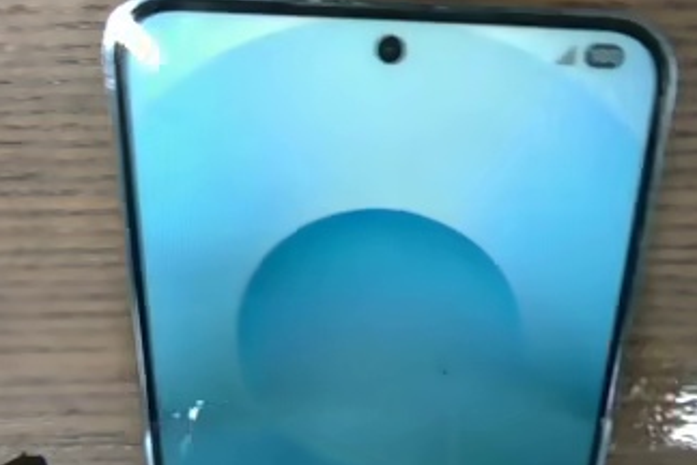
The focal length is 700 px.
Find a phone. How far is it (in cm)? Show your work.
Position in the image: (392, 156)
Edge pixels: (134, 313), (627, 313)
Apparent size = 627 − 134 = 493 px
True size ≈ 7.0 cm
Distance = focal length × true size ÷ apparent size = 700 × 7.0 ÷ 493 = 9.9 cm
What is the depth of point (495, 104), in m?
0.088
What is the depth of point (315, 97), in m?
0.088
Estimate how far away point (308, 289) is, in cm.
9.7
